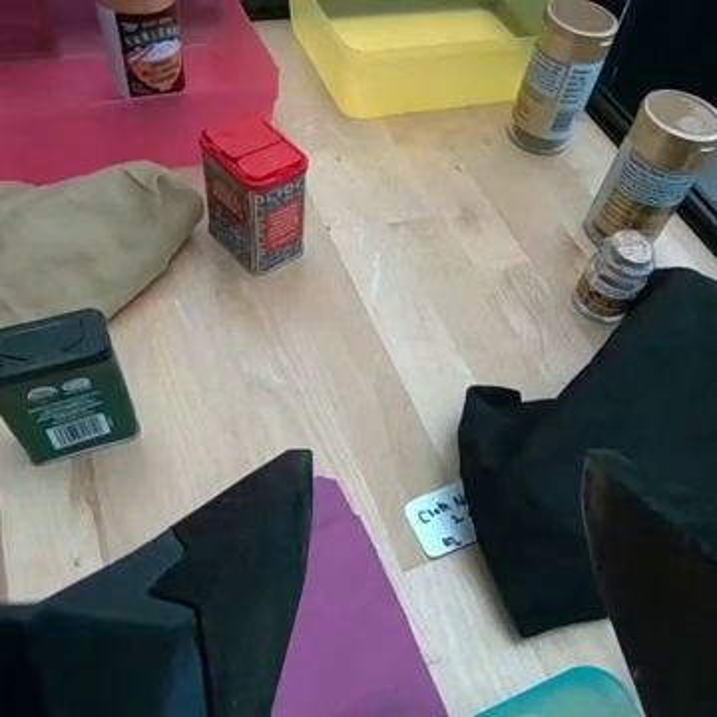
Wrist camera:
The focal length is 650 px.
range to the black cloth seen at column 690, row 399 from gripper tips	13 inches
remaining stroke from the gripper tips to the green tin seen at column 48, row 369	7 inches
the green tin seen at column 48, row 369 left-right relation to gripper	Left
